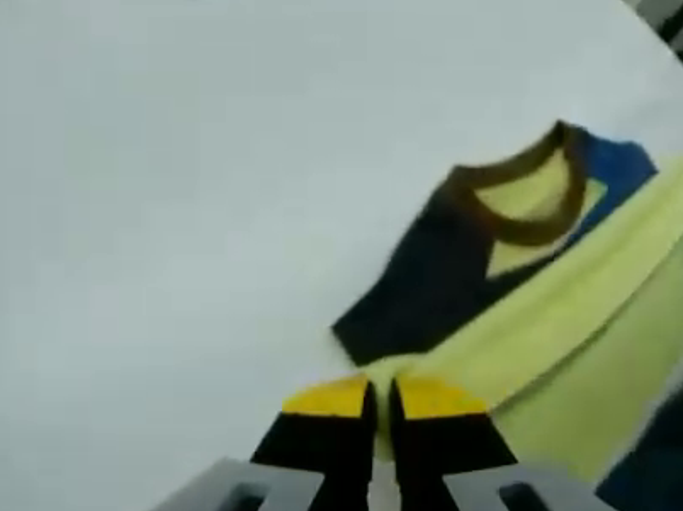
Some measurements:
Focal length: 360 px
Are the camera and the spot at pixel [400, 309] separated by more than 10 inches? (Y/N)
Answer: N
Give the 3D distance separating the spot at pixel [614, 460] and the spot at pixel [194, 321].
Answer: 11.5 inches
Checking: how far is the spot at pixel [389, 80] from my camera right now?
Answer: 9.9 inches
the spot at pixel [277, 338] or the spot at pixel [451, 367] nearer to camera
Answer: The spot at pixel [451, 367]
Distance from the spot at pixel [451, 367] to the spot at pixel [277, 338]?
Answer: 3.9 inches
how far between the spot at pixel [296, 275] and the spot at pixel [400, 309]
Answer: 2.4 inches
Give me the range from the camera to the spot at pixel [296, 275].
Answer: 7.9 inches
